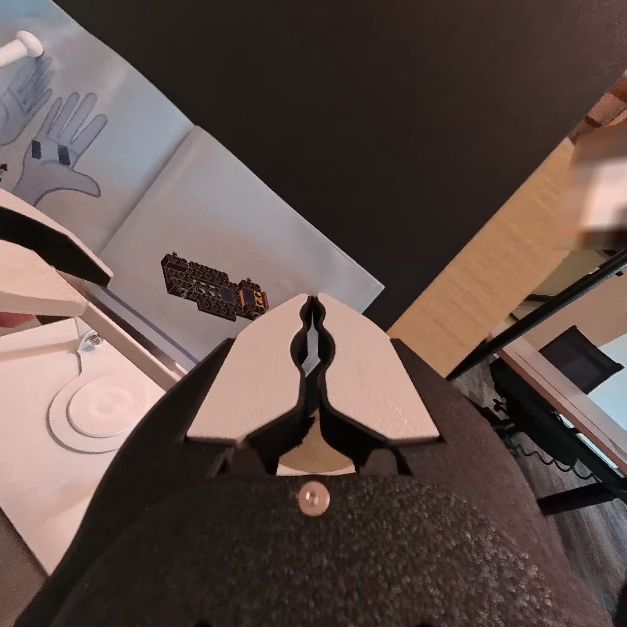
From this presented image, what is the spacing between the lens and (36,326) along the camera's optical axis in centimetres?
27.3

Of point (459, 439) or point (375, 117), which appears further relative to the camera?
point (375, 117)

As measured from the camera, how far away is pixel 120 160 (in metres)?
0.14

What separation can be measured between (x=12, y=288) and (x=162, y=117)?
113 millimetres

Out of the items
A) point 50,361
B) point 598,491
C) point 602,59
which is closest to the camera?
point 602,59

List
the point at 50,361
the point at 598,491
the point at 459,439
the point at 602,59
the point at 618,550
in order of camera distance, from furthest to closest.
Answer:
1. the point at 618,550
2. the point at 598,491
3. the point at 50,361
4. the point at 602,59
5. the point at 459,439

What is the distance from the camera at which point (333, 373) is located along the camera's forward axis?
8.2cm

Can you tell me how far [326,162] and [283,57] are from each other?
0.185 feet

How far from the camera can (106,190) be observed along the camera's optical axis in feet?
0.47

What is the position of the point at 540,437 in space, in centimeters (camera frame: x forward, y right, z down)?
(162.4, 140.0, 76.3)

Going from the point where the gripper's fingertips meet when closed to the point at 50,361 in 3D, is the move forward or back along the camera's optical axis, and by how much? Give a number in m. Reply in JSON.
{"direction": "forward", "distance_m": 0.112}

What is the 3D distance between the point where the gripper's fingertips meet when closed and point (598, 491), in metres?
2.20

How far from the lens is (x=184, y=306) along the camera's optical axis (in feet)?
0.47

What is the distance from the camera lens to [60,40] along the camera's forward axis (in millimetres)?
142

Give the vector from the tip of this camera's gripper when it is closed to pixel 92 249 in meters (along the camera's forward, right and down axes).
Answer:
(0.003, -0.123, -0.027)

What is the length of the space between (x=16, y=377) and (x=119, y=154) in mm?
235

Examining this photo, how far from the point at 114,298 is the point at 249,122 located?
118 millimetres

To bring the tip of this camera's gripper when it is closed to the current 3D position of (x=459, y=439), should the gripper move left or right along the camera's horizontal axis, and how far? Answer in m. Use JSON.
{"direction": "right", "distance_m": 0.035}

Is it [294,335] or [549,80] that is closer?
[294,335]

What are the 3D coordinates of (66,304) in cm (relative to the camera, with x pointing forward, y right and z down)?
(8.8, -8.3, -0.3)

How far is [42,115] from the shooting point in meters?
0.14

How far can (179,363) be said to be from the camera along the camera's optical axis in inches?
5.67

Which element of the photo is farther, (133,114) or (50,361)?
(50,361)

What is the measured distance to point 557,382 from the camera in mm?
1453

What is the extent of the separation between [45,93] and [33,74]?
0.01 metres

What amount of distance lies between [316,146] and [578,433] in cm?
191.9

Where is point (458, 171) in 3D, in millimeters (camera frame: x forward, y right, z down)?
(133, 73, -71)
